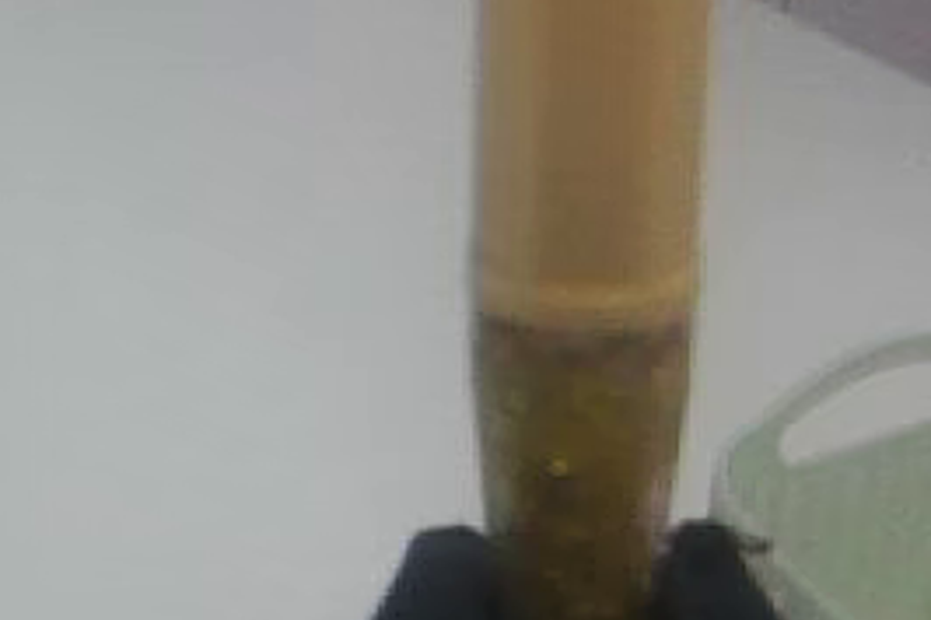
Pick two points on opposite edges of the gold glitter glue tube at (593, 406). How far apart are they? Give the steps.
Physical span: about 1.2 cm
Endpoints: (477, 404), (680, 409)
Apparent span = sqrt((680 - 477)^2 + (409 - 404)^2) = 203 px
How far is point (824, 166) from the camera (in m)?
0.769
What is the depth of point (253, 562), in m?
0.447
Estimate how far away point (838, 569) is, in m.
0.403
